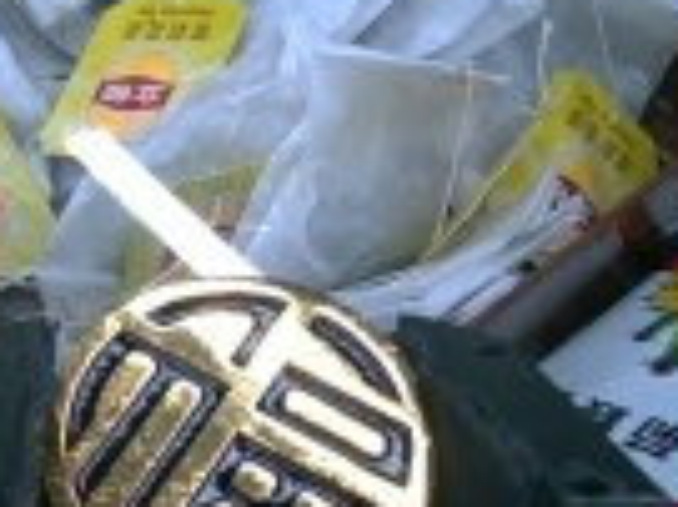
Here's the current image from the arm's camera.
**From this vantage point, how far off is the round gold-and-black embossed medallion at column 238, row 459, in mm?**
Approximately 88 mm.

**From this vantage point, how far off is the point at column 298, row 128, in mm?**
Approximately 155 mm.

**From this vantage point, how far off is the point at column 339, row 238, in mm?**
Approximately 158 mm.

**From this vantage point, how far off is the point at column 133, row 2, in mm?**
Approximately 177 mm.

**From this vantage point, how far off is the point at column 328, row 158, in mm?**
Approximately 158 mm.

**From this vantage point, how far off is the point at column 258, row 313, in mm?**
Approximately 96 mm.

